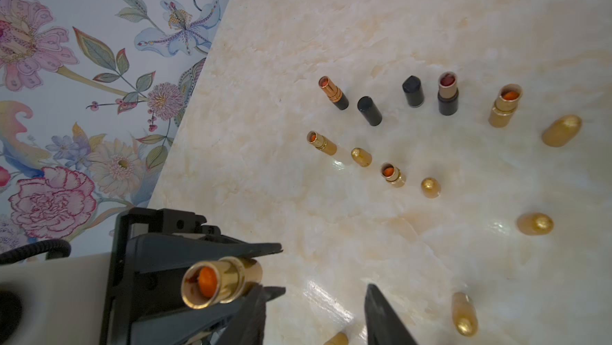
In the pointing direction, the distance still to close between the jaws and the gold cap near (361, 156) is 8.3 inches.
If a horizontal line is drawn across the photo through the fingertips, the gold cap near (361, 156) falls above it.
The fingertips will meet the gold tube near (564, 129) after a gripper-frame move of 8.6 inches to the right, 1.0 inches up and 5.4 inches forward.
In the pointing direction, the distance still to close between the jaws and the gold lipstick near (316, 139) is 9.1 inches.
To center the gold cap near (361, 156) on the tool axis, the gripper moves 2.3 inches to the right and 1.2 inches down.
